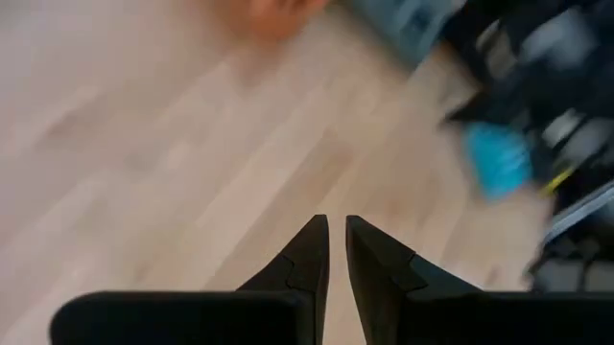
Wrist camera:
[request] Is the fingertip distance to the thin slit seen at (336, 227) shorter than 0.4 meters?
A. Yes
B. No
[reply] A.
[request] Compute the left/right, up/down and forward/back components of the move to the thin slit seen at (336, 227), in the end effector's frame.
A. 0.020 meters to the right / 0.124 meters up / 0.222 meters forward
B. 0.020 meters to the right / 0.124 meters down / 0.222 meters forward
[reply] B.
